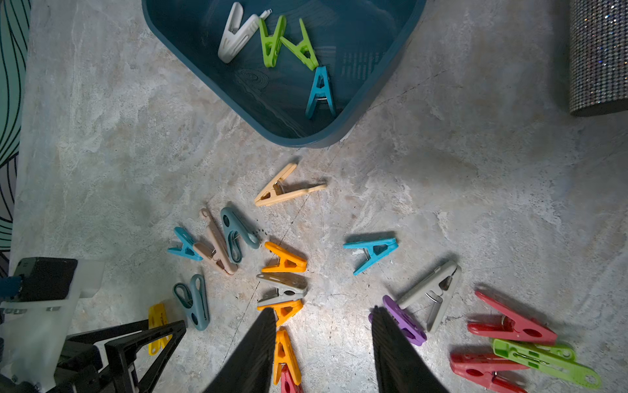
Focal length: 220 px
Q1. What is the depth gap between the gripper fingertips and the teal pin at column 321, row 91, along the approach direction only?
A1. 17.3 cm

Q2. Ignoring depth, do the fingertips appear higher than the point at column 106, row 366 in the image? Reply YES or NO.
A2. YES

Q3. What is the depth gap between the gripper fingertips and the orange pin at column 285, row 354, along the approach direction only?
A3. 7.2 cm

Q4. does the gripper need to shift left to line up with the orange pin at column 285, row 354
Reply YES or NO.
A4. YES

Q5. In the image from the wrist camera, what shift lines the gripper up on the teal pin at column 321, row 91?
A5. right 0.2 cm; up 7.5 cm

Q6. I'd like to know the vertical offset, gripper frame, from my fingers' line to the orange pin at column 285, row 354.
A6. down 15.0 cm

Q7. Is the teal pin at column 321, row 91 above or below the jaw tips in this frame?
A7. above

